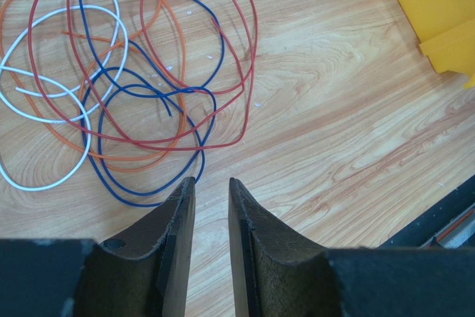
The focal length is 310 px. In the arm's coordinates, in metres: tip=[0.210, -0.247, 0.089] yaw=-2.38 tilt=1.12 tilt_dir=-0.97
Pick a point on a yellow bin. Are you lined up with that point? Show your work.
Yellow bin: at (456, 6)
Going straight down, the gripper lands at: (176, 197)
Error right in the picture ≈ 0.251 m
Error up in the picture ≈ 0.184 m
Picture right, in the arm's axes = (cos(yaw), sin(yaw)) = (cos(-2.38), sin(-2.38)) = (-0.724, -0.690)
Picture up, in the arm's axes = (-sin(yaw), cos(yaw)) = (0.690, -0.724)
Move = error right × picture right + error up × picture up = 0.251 × (-0.724, -0.690) + 0.184 × (0.690, -0.724) = (-0.055, -0.306) m
New position = tip + move = (0.210, -0.247) + (-0.055, -0.306) = (0.155, -0.553) m
Length of the move = √((-0.055)² + (-0.306)²) = 0.311 m
Lined up (within 0.02 m)? 0.311 ≥ 0.02, so no
